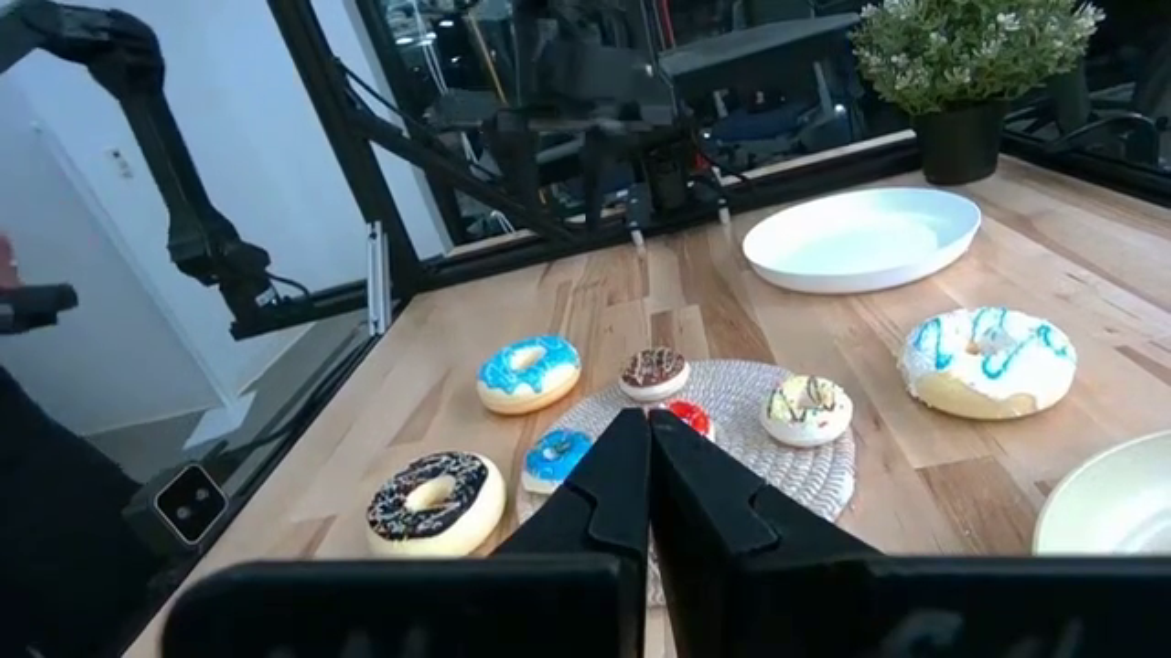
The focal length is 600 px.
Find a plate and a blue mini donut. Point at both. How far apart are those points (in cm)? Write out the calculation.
Plate: at (864, 240), depth ≈ 53.1 cm
Blue mini donut: at (558, 450), depth ≈ 34.9 cm
Gap across the image ≈ 30.3 cm
Depth gap = 53.1 - 34.9 = 18.2 cm
Distance = √(gap across the image² + depth gap²) = √(30.3² + 18.2²) = 35.3 cm
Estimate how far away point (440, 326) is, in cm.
66.5
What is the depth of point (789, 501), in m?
0.070
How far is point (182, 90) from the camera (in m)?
2.544
